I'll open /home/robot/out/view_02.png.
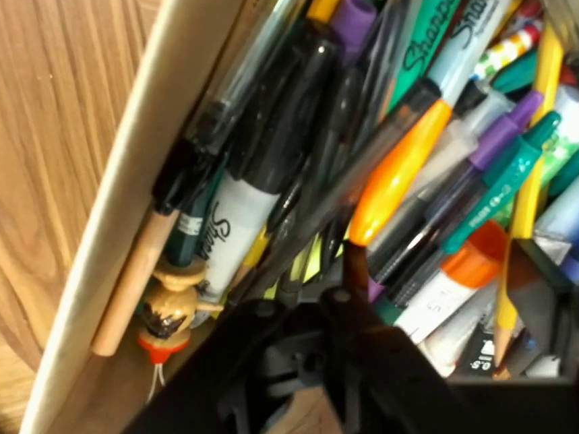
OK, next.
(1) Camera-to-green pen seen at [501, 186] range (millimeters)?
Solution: Its depth is about 154 mm.
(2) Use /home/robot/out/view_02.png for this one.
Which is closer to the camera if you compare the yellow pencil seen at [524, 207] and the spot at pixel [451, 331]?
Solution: Should be the yellow pencil seen at [524, 207].
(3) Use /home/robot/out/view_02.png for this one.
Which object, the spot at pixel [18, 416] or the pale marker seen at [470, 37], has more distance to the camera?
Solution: That's the spot at pixel [18, 416].
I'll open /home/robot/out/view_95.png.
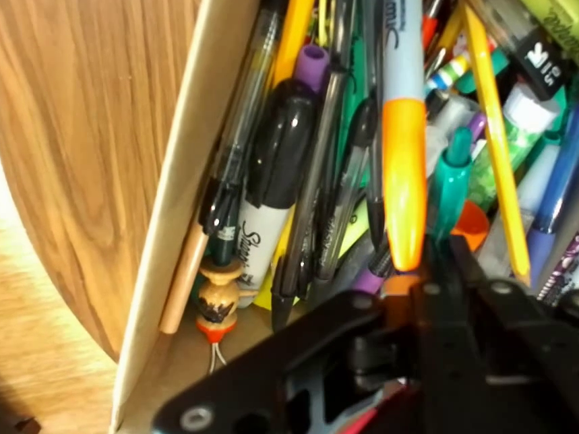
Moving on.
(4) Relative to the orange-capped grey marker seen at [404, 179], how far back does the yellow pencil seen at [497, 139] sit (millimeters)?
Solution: Looks like 27 mm.
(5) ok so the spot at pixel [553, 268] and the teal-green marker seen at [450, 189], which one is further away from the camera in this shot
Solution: The spot at pixel [553, 268] is the farther one.
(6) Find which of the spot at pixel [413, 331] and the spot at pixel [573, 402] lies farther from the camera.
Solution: The spot at pixel [413, 331] is the more distant one.
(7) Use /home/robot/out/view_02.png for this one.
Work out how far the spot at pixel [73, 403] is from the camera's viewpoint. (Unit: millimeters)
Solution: Depth: 155 mm.
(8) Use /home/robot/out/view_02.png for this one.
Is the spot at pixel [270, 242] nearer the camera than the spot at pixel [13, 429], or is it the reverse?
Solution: Looks like the spot at pixel [270, 242].
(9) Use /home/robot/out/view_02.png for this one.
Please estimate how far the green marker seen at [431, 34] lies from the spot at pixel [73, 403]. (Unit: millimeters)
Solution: Roughly 150 mm.
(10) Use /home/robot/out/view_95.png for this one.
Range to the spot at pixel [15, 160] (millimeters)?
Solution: It's roughly 262 mm from the lens.
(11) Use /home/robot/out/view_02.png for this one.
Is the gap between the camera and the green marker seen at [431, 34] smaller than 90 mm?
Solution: No
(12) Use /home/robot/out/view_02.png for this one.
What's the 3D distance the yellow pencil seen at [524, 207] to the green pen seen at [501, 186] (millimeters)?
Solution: Straight line: 12 mm.
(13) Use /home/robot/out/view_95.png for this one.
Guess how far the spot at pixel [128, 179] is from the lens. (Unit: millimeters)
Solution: Roughly 263 mm.
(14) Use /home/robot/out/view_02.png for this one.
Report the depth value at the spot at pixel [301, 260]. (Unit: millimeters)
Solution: Looks like 171 mm.
